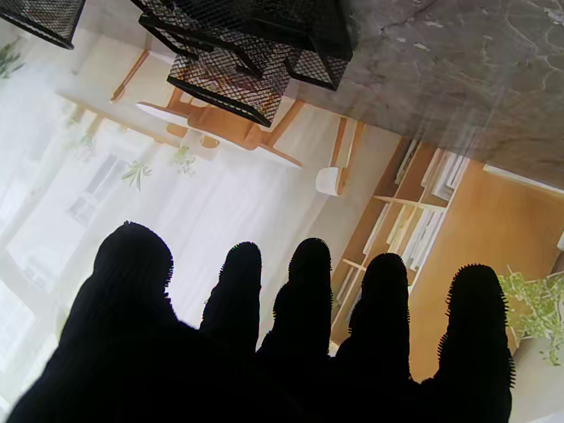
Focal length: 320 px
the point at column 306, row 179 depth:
54cm
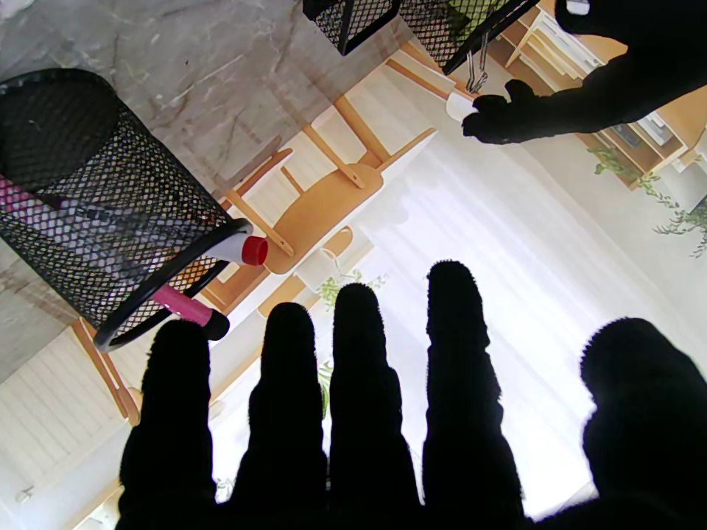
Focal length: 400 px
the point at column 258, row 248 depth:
19cm
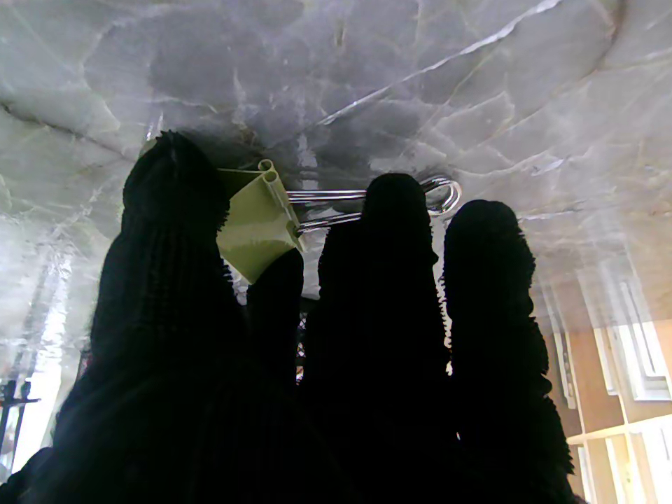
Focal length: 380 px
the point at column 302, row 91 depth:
8cm
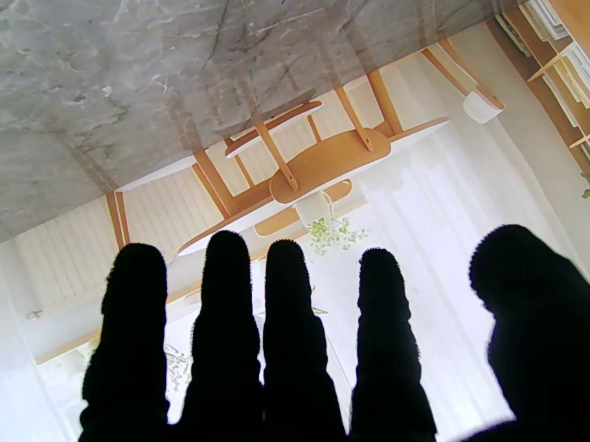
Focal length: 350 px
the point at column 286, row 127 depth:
50cm
